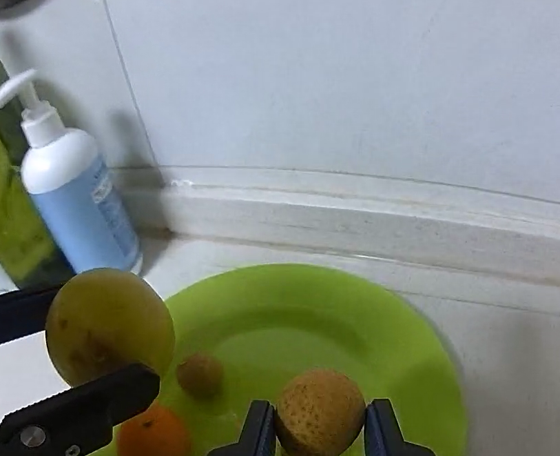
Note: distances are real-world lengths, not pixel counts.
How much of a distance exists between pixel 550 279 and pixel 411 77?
179 millimetres

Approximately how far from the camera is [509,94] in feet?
0.71

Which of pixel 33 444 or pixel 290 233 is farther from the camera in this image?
pixel 290 233

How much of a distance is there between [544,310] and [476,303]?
0.05m

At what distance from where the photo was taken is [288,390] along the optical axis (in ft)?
0.37

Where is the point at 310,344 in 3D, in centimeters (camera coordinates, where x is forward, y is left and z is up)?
(25.8, -1.9, -7.3)

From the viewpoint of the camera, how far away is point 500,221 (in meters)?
0.26

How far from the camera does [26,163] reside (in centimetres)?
26.0

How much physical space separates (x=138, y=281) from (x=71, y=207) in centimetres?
16.3

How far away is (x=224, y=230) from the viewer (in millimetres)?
352

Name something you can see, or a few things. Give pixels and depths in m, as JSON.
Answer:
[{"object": "small rough fruit", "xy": [319, 417], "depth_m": 0.104}]

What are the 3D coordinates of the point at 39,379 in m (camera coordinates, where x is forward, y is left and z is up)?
(0.276, 0.190, -0.108)

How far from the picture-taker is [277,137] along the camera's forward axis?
0.29 m

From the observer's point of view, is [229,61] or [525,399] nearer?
[525,399]

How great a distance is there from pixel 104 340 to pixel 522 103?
24.5 centimetres

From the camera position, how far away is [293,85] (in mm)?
264

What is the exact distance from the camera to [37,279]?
1.034ft
